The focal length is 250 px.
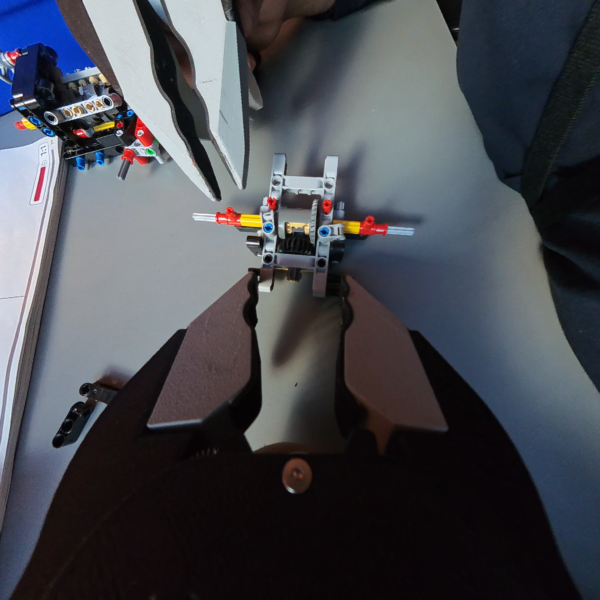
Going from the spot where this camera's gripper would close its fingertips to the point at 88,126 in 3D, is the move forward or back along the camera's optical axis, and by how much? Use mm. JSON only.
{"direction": "forward", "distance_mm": 46}

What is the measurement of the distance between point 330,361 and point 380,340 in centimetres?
6.5

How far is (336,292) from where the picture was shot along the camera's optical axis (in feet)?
0.496

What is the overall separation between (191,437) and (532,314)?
0.614 ft

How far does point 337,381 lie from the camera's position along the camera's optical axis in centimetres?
7.7

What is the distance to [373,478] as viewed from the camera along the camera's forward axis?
49mm

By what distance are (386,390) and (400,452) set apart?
1.5cm

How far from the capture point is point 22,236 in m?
0.180

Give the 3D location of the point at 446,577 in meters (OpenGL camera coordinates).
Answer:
(0.022, -0.042, -0.038)

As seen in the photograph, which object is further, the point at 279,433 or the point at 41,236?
the point at 41,236

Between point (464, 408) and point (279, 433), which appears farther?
point (279, 433)

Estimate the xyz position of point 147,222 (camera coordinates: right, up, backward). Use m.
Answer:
(-0.110, 0.056, -0.183)

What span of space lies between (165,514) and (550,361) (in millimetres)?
190

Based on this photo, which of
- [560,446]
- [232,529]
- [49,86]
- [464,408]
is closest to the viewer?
[232,529]

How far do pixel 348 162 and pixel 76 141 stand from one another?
0.684ft

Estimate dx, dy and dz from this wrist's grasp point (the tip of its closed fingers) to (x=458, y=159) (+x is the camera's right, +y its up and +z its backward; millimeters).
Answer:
(114, 86, -29)

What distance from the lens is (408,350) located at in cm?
8.4

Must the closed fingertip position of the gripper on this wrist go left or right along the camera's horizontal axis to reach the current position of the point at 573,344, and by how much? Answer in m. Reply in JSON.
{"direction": "right", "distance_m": 0.153}

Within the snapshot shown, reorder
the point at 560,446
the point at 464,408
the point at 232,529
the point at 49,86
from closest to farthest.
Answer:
the point at 232,529 → the point at 464,408 → the point at 560,446 → the point at 49,86

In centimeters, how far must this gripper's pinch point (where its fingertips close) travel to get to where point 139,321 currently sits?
10.8

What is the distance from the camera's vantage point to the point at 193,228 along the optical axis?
0.179 metres

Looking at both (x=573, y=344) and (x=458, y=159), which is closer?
(x=573, y=344)

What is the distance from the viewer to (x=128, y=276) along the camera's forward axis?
0.564 feet

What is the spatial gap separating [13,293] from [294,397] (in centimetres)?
19.7

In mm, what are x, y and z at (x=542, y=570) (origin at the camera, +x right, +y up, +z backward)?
(40, -45, -42)

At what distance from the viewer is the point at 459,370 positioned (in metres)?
0.143

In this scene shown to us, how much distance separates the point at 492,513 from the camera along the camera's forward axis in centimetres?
4.8
